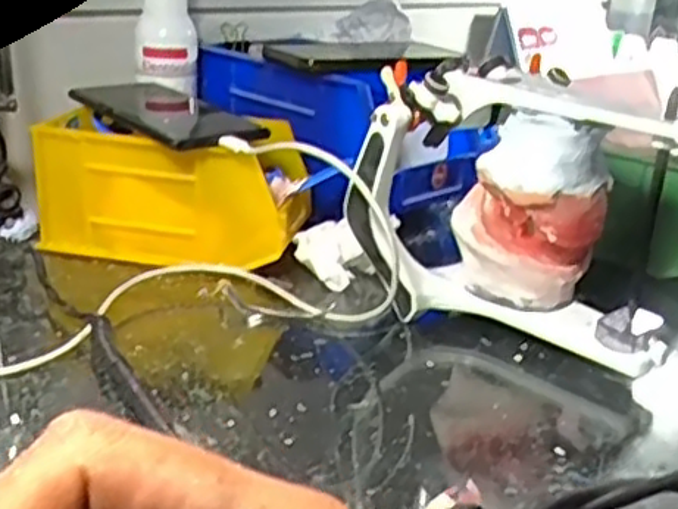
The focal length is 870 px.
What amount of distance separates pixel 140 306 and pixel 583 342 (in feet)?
0.869

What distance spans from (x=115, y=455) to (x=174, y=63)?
1.893 feet

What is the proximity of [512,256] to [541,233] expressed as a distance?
23 mm

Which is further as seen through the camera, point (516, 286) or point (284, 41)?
point (284, 41)

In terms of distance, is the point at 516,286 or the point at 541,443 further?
the point at 516,286

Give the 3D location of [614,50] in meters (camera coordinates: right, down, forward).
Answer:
(0.351, -0.260, 1.100)

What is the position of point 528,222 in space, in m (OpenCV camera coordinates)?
(0.108, -0.018, 0.492)

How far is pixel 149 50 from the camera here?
0.692 metres

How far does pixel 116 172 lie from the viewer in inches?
22.73

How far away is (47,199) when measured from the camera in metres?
0.590

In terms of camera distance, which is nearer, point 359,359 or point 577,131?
point 577,131

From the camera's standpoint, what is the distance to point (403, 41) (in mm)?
814

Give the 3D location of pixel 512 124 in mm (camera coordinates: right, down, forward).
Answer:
(97, -72, 481)

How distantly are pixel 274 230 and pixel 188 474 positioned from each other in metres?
0.418

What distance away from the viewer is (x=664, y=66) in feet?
3.468

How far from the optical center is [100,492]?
0.487 feet

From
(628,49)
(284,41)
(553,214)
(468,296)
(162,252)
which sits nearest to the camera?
(553,214)

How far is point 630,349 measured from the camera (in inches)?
18.31

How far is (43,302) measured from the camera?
0.529 m

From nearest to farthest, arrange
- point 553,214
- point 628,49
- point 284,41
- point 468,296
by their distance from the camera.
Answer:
point 553,214 → point 468,296 → point 284,41 → point 628,49

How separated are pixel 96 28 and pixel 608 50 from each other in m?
0.698

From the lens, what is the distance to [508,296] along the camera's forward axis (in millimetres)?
509

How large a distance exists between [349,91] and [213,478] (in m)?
0.511
